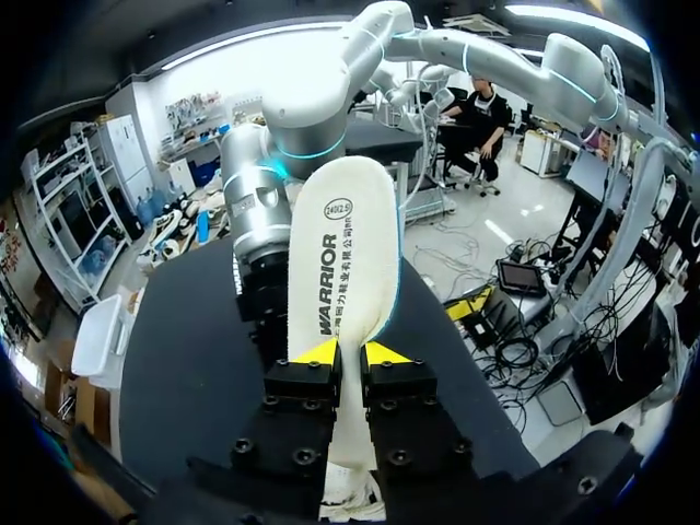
Which has more distance from the camera: the point at (x=185, y=417) or the point at (x=522, y=159)? -> the point at (x=522, y=159)
Camera-to-point at (x=340, y=302) range in cm? No need to be exact. -> 12 cm
how far away is the point at (x=185, y=417) from the point at (x=365, y=92)
[cm] No need to be exact. -> 147 cm
Which one is closer to the lens, the point at (x=225, y=270) or the point at (x=375, y=82), in this image? -> the point at (x=225, y=270)
What's the distance from my viewpoint to the point at (x=365, y=92) in cm? No need to be exact. -> 105 cm
The point at (x=503, y=124) — depth in cm? No need to be exact. -> 163 cm
I need the actual distance from the point at (x=225, y=270) to the point at (x=375, y=82), not the on-screen one. [cm] No need to be exact. -> 117 cm
Length of the straight line joining the point at (x=503, y=124) and the point at (x=340, y=302) in cm? No need to be exact. -> 251 cm
